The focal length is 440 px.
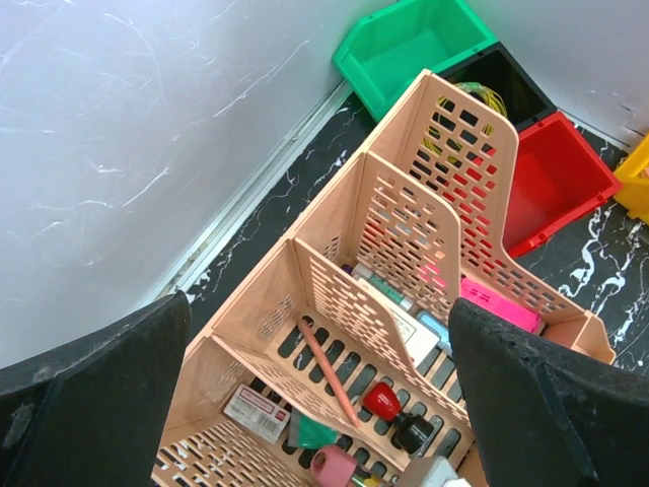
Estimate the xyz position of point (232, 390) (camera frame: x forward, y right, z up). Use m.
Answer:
(0.497, -0.104, -0.167)

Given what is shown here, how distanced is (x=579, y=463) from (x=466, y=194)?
37.1 cm

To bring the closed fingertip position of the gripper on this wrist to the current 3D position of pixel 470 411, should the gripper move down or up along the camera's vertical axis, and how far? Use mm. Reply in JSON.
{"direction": "down", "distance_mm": 30}

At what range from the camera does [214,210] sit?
57.2 cm

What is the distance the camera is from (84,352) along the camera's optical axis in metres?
0.089

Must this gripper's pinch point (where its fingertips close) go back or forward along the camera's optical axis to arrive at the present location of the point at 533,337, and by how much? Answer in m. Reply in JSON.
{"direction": "back", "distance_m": 0.049}

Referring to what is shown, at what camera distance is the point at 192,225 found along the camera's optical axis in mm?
550

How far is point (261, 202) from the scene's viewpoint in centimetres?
58.7

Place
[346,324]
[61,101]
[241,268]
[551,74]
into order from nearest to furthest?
1. [61,101]
2. [346,324]
3. [241,268]
4. [551,74]

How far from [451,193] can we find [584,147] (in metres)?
0.213

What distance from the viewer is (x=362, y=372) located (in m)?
0.522

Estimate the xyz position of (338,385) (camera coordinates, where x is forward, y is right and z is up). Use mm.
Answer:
(504, 16, -163)

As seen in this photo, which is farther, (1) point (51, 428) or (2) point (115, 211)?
(2) point (115, 211)

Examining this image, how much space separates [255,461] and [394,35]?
573 mm

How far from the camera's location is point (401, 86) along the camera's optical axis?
2.069 ft

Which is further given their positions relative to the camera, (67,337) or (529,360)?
(67,337)

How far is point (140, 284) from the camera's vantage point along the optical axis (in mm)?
534

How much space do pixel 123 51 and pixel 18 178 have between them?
11.7cm

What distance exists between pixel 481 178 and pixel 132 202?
328mm

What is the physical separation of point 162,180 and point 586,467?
44.3 cm

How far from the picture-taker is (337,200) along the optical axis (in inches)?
13.05

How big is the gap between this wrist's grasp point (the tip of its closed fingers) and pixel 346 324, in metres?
0.317

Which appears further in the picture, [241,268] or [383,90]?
[383,90]

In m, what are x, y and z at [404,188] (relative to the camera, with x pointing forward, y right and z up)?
(0.322, 0.058, 0.040)

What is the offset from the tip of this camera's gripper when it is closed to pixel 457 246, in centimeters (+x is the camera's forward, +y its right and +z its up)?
(18.3, 10.4, 1.7)

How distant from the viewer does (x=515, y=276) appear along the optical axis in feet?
1.606

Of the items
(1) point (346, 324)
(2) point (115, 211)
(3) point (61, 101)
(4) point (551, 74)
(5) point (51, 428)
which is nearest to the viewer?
(5) point (51, 428)
